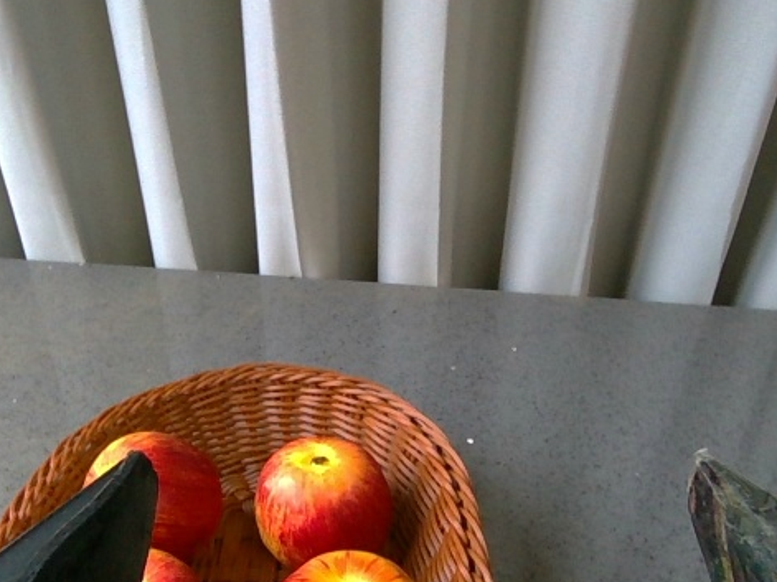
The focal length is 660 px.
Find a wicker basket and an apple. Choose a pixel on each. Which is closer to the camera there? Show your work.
Wicker basket: at (238, 411), depth ≈ 42.8 cm
Apple: at (322, 493), depth ≈ 32.4 cm
Compare the depths: 32.4 < 42.8
Closer: apple
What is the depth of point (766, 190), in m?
0.605
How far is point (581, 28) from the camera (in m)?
0.523
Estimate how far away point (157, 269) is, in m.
0.716
